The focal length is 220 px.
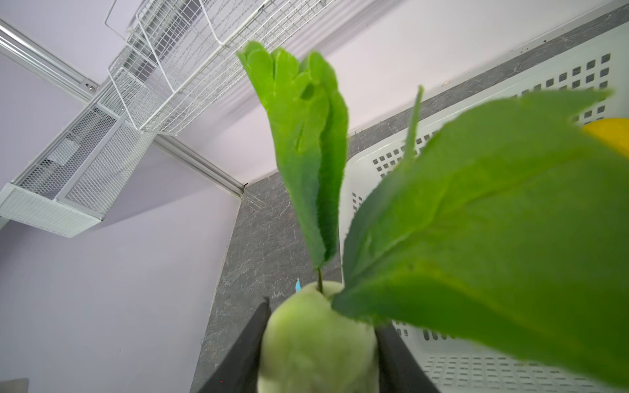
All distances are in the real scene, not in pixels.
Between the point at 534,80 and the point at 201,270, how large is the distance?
0.722 metres

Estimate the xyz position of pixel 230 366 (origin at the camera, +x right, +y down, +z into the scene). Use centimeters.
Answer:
(-2.4, 4.6, 6.1)

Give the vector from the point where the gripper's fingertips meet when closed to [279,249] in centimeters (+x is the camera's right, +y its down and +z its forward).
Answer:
(-8.3, 7.5, 39.4)

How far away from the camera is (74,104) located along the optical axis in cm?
48.4

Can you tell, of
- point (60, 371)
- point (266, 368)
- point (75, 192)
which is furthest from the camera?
point (60, 371)

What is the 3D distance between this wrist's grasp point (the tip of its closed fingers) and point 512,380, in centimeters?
21.5

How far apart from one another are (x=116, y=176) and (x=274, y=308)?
1.147ft

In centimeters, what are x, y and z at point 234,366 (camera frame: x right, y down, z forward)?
(-2.3, 4.6, 6.1)

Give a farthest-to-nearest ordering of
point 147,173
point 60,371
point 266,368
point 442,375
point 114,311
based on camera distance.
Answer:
1. point 147,173
2. point 114,311
3. point 60,371
4. point 442,375
5. point 266,368

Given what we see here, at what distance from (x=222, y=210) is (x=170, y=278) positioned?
22.1 cm

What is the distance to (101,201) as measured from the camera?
1.141ft

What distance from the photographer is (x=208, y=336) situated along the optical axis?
0.489m

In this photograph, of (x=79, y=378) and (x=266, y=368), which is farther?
(x=79, y=378)

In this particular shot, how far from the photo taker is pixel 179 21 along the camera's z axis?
387 millimetres

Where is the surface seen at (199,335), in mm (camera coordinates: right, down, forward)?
(-290, 337, 539)

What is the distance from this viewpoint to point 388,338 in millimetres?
72

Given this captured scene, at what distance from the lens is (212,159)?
673 mm

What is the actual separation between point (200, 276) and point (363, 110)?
576mm

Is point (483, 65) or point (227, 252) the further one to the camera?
point (227, 252)

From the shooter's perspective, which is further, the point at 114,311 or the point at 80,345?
the point at 114,311

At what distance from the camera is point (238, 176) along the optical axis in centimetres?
72.7

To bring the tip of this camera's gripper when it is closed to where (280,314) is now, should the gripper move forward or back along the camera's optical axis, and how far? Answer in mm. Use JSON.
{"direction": "back", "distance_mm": 21}

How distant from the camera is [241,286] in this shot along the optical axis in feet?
1.654

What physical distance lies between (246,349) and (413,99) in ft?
1.678

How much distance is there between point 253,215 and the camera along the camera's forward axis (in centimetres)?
61.4

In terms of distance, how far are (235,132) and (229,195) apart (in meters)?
0.230

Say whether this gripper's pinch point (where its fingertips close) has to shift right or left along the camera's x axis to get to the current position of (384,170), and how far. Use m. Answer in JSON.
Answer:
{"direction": "right", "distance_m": 0.102}
